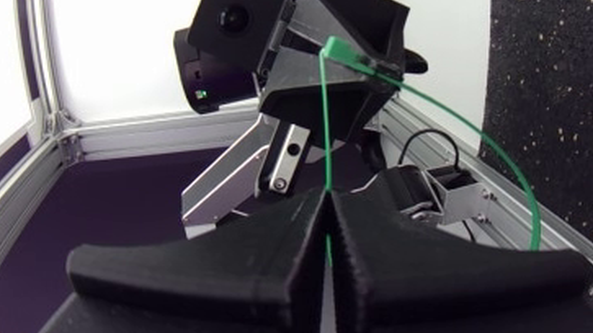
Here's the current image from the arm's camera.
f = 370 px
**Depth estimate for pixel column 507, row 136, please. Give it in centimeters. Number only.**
42.3

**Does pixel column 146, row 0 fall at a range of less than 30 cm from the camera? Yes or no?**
no

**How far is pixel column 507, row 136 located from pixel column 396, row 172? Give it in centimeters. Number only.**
15.5

